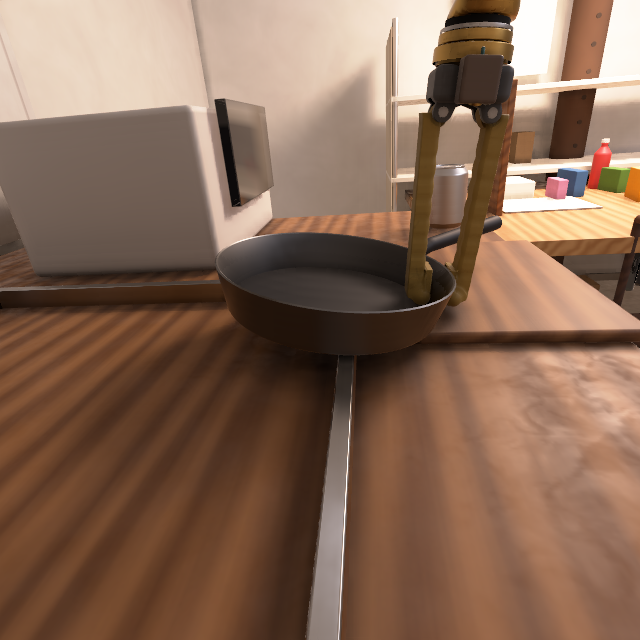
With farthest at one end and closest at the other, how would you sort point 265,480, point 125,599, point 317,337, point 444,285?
point 444,285 → point 317,337 → point 265,480 → point 125,599

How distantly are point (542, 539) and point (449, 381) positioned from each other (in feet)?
0.52

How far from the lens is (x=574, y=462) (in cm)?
27.3

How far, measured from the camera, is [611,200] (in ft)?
5.44

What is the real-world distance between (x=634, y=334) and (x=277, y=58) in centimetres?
263.5

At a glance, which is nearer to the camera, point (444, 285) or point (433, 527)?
point (433, 527)

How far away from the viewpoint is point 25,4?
1.19 metres

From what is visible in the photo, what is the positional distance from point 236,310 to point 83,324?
0.30 metres

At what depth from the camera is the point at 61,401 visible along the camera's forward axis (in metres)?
0.39

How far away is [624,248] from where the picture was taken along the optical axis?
3.906 feet

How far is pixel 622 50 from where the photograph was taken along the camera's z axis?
2.23m

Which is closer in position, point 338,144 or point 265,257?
point 265,257

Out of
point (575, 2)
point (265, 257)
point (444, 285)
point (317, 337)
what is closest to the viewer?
point (317, 337)

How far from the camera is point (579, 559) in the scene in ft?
0.70

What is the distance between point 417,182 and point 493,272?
0.778ft

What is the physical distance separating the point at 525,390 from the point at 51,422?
420 millimetres

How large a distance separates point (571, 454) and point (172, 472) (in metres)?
0.28

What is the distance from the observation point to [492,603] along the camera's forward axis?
0.647 ft

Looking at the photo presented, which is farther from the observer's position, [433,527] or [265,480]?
[265,480]

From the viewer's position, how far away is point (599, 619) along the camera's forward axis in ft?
0.62

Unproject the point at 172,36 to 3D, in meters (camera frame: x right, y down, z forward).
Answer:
(-0.776, -1.491, 2.098)

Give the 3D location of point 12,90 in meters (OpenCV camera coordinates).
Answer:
(-0.795, -0.593, 1.031)

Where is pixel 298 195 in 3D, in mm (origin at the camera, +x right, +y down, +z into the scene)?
(-148, -859, 2751)
